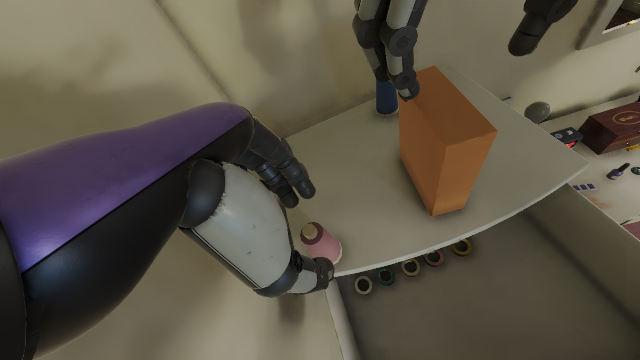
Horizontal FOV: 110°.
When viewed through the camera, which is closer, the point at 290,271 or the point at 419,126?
the point at 290,271

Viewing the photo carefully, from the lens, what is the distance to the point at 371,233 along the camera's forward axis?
0.444 metres

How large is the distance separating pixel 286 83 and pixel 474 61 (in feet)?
1.896

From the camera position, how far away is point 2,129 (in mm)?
199

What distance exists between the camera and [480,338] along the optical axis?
17.90 inches

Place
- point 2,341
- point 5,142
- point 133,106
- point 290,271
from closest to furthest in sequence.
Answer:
point 2,341 → point 290,271 → point 5,142 → point 133,106

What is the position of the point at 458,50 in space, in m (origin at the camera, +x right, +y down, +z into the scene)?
(0.403, -0.376, 0.663)

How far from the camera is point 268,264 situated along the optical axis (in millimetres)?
144

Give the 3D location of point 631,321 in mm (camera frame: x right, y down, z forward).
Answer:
(558, 253, 409)

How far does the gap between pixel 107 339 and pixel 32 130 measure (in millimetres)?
214

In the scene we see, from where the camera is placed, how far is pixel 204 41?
543 millimetres

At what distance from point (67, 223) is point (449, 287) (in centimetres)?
62.3

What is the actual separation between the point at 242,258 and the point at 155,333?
0.242m

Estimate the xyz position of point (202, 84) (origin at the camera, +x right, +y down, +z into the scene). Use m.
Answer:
(-0.283, -0.230, 0.551)

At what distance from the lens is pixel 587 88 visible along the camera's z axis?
2.841 feet

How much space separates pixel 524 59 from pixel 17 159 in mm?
1056

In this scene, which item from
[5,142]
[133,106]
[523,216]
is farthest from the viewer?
[523,216]

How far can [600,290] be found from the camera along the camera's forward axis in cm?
44.2

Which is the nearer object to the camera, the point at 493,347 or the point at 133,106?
the point at 133,106

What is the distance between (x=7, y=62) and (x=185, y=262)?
0.926ft

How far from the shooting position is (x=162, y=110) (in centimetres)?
39.3

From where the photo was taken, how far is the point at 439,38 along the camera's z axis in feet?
2.058
